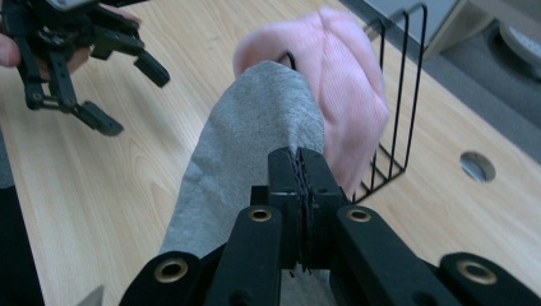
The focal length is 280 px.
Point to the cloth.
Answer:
(255, 134)

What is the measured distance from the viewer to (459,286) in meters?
0.050

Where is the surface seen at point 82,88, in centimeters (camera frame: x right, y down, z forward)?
(-26.3, -9.1, 38.6)

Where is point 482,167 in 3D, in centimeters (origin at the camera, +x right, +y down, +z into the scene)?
(30.1, 2.0, 38.6)

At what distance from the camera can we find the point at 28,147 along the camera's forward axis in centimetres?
33.2

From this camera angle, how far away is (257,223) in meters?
0.067

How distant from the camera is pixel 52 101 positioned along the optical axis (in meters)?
0.233

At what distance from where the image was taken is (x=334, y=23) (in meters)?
0.192

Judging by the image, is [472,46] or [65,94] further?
[472,46]

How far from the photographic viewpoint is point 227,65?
437 mm

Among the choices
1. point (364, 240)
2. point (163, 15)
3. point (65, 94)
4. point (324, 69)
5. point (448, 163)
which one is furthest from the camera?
point (163, 15)

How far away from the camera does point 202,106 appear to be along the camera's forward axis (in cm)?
39.0

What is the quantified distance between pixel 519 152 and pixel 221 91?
17.66 inches

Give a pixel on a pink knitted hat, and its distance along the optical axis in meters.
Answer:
(347,77), 0.187 meters

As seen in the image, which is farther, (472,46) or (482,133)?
(472,46)

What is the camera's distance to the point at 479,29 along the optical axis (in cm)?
156.1

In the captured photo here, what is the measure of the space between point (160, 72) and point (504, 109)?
1.566m

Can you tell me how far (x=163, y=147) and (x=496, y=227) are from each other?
42.6 centimetres

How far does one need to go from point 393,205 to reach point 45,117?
1.498 feet
